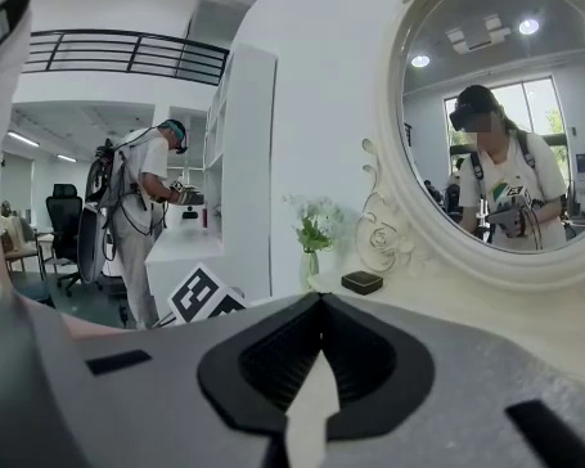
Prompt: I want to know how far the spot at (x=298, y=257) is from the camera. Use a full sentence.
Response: The camera depth at the spot at (x=298, y=257) is 78.3 centimetres.

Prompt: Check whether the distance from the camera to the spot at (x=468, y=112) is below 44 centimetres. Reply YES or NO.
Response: YES

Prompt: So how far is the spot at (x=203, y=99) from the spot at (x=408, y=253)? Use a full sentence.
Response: Taking depth into account, the spot at (x=203, y=99) and the spot at (x=408, y=253) are 332.9 centimetres apart.

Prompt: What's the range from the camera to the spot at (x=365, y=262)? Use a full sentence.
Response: Seen from the camera, the spot at (x=365, y=262) lies at a depth of 44.5 centimetres.

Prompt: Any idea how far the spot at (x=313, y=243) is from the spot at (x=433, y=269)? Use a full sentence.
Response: The 3D distance between the spot at (x=313, y=243) and the spot at (x=433, y=269) comes to 28.4 centimetres.

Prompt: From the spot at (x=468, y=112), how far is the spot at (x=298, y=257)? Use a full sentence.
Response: Measured in 3D, the distance from the spot at (x=468, y=112) to the spot at (x=298, y=257) is 70.4 centimetres.

